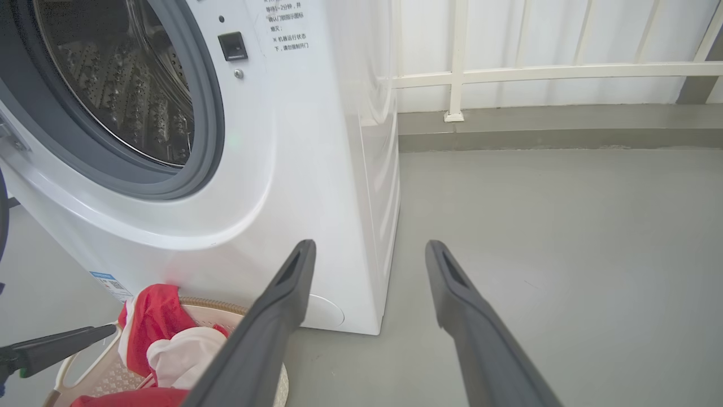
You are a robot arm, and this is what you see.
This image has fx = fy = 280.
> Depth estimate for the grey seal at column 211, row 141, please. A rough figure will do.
Around 313 millimeters.
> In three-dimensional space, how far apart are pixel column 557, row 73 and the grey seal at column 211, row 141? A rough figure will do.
It's about 1146 millimeters.
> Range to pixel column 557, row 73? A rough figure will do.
The depth is 939 millimeters.
